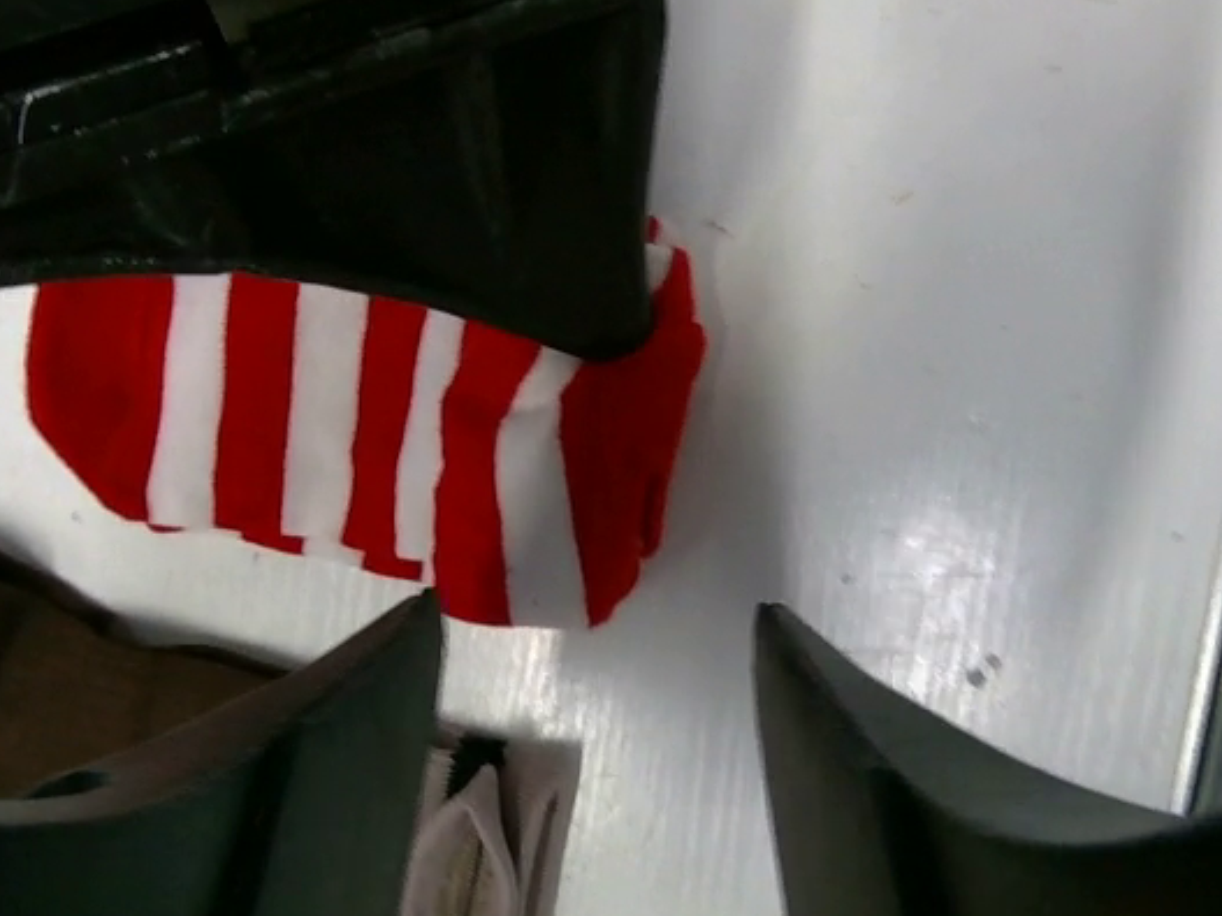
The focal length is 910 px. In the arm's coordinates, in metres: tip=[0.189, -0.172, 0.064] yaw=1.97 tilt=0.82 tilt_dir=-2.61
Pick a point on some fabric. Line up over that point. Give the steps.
Fabric: pixel (390, 437)
Going straight down, the gripper lands at: (629, 586)
Gap right in the picture ≈ -0.055 m
Gap up in the picture ≈ 0.030 m
Picture right, in the arm's axes = (cos(yaw), sin(yaw)) = (cos(1.97), sin(1.97)) = (-0.389, 0.921)
Picture up, in the arm's axes = (-sin(yaw), cos(yaw)) = (-0.921, -0.389)
Move = gap right · picture right + gap up · picture up = -0.055 · (-0.389, 0.921) + 0.030 · (-0.921, -0.389) = (-0.006, -0.062) m
Target = tip + move = (0.189, -0.172) + (-0.006, -0.062) = (0.183, -0.234) m
Distance to move = √((-0.006)² + (-0.062)²) = 0.062 m
Lined up to begin with (within 0.02 m)? 0.062 ≥ 0.02, so no
